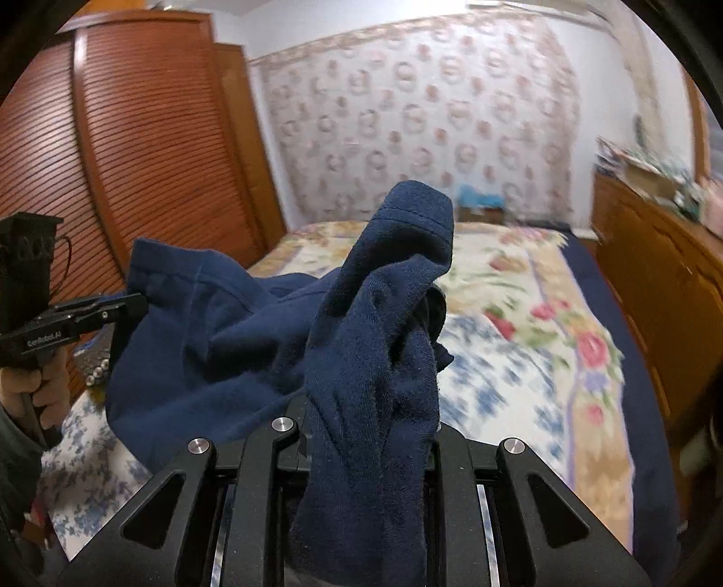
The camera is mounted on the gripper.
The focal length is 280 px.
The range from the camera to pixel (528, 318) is 65.4 centimetres.
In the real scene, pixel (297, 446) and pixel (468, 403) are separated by 20.9 centimetres, point to point.
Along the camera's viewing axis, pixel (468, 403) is 22.9 centimetres out.
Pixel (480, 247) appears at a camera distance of 103.9 centimetres.
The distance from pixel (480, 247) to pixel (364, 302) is 110.3 centimetres.
